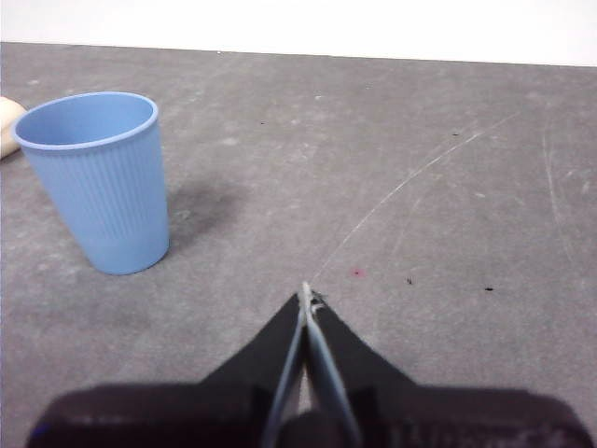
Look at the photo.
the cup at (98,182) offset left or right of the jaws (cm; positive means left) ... 11.8
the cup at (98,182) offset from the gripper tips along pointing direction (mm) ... 118
